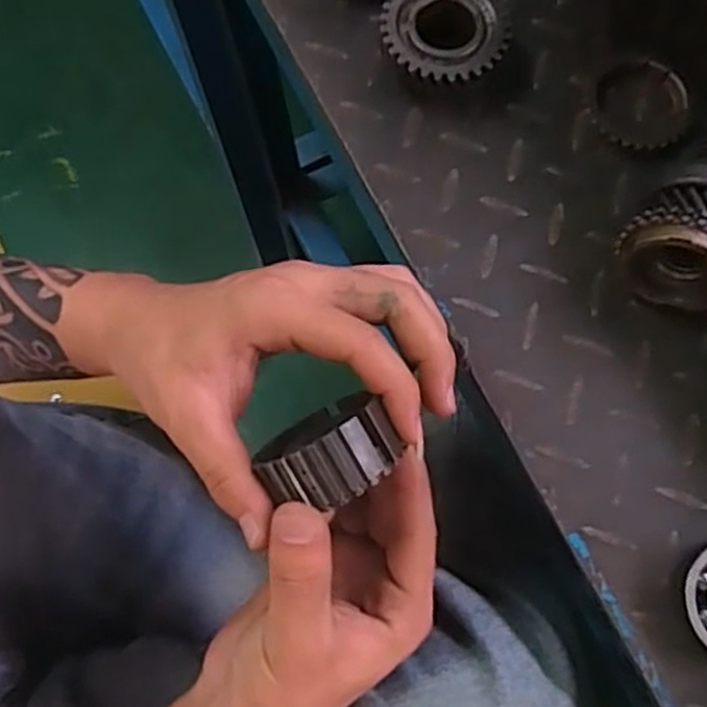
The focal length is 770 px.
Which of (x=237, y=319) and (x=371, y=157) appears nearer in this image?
(x=237, y=319)

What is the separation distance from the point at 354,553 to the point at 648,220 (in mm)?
196

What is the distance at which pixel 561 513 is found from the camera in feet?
1.128

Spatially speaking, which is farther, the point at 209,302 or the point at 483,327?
the point at 483,327

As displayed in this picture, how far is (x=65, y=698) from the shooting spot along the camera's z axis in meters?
0.388

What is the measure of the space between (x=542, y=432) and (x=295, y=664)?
150 mm

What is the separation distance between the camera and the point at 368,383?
11.32 inches

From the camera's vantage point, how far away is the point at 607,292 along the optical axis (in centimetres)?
37.0

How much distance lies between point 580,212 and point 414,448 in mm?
164

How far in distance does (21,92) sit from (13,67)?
0.212 ft

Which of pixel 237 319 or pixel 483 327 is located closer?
pixel 237 319

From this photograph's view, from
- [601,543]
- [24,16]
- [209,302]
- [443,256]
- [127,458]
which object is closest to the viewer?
[209,302]

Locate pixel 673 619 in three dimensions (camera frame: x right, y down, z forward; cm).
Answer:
(13.7, 11.4, 33.2)

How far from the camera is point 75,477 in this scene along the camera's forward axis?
45.2cm

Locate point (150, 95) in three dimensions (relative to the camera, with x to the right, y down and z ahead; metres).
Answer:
(-0.306, -0.389, 1.156)

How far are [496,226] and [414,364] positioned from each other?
11.5 centimetres

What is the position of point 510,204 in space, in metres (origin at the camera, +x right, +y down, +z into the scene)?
(0.078, -0.074, 0.383)

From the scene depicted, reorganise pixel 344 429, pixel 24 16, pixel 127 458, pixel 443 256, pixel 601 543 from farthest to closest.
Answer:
pixel 24 16, pixel 127 458, pixel 443 256, pixel 601 543, pixel 344 429

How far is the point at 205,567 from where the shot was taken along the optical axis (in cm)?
45.4

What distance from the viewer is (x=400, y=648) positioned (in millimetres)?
314

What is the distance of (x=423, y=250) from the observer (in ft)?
1.226

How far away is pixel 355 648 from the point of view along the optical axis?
30.5cm

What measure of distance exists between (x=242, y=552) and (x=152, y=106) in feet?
2.872
